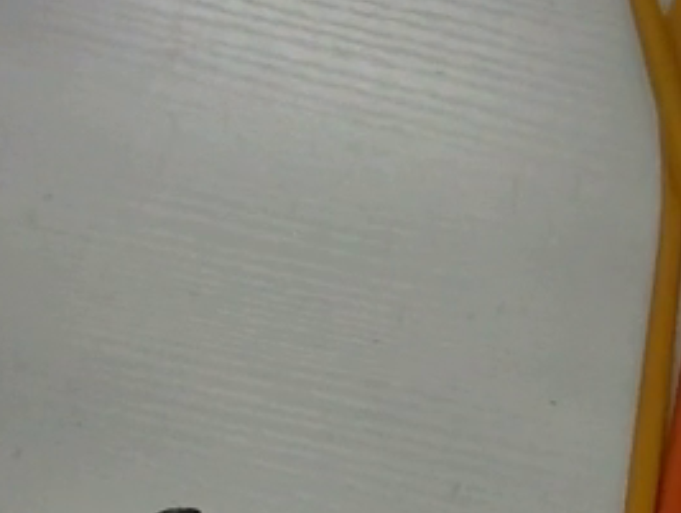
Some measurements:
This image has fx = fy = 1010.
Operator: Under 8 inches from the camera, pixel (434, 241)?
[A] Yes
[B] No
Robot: B
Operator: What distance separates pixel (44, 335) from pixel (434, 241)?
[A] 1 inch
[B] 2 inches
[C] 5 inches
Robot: C
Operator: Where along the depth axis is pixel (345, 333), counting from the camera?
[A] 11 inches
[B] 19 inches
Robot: A
